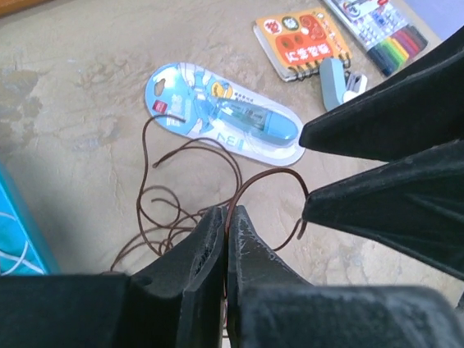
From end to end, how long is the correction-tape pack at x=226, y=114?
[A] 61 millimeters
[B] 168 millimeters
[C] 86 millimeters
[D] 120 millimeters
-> B
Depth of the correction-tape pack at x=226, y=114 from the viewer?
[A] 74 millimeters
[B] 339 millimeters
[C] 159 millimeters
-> B
